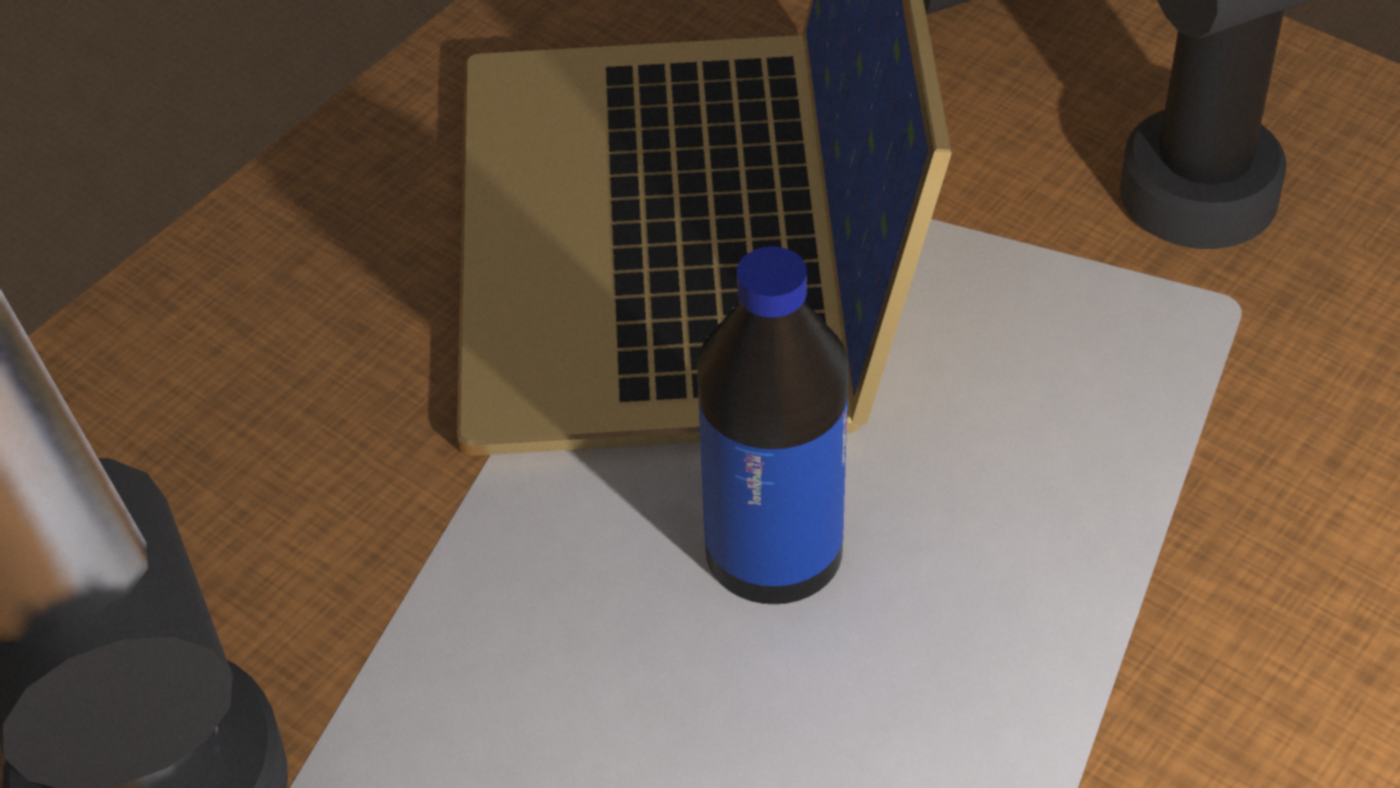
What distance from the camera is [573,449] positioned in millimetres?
1187

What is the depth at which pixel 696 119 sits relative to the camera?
1335 mm

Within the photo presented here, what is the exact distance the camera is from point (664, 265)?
4.125 ft

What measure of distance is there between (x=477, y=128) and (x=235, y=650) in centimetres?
36.8

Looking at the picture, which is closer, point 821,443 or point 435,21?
point 821,443

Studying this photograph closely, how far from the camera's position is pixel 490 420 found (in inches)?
46.79

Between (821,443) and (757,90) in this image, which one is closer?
(821,443)

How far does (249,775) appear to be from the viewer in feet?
3.361

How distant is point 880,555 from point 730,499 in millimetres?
105

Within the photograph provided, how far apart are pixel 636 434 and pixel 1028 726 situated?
25.3 centimetres

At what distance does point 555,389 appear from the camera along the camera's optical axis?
1201 mm

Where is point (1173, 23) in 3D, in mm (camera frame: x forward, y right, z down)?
(1185, 242, -189)

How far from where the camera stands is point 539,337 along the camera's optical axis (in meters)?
1.226

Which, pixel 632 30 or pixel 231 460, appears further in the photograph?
pixel 632 30

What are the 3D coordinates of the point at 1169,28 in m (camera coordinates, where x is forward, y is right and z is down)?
(1.396, 0.283, -0.220)

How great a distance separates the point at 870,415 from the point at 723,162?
0.195 metres

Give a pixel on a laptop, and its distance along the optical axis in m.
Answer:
(669,209), 1.286 m

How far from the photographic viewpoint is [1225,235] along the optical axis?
4.133 feet
